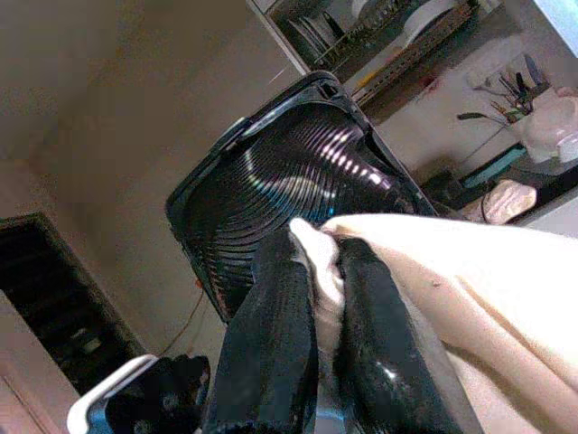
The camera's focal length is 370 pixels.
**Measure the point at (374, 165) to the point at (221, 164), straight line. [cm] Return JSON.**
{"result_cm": 30.8}

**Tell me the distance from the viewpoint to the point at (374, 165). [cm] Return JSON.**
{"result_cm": 64.7}

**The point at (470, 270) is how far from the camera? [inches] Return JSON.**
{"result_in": 3.3}

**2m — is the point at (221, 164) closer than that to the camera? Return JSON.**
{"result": true}

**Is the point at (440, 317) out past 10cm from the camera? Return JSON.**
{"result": false}

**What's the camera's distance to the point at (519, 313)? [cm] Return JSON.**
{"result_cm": 7.6}

